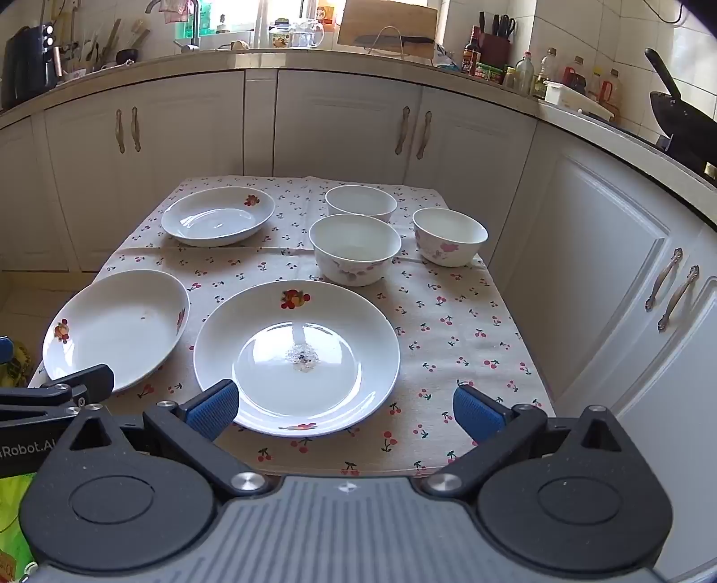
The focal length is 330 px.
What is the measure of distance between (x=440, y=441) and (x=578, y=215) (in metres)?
0.710

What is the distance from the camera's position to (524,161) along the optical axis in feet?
2.785

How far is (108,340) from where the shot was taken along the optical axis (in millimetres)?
291

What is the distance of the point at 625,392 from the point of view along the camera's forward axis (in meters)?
0.476

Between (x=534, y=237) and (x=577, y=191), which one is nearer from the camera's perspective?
(x=577, y=191)

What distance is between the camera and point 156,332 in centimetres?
30.7

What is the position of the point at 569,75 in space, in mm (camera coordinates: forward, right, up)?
(767, 790, 829)

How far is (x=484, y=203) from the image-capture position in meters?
0.952

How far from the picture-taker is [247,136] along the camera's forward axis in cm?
79.2

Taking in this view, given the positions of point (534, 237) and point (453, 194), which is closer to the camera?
point (534, 237)

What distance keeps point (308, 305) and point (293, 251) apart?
0.392 feet

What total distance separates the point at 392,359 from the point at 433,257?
0.668 feet

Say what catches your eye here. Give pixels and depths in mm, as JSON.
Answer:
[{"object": "back bowl", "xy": [360, 202], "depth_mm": 520}, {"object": "table we observe white cabinets", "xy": [344, 120], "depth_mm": 784}]

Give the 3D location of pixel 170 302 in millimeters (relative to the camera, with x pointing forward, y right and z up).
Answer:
(324, -189, 7)

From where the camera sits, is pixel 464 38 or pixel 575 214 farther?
pixel 464 38

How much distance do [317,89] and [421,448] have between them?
0.829 meters

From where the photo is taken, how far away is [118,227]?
925 millimetres

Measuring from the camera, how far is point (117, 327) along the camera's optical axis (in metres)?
0.305
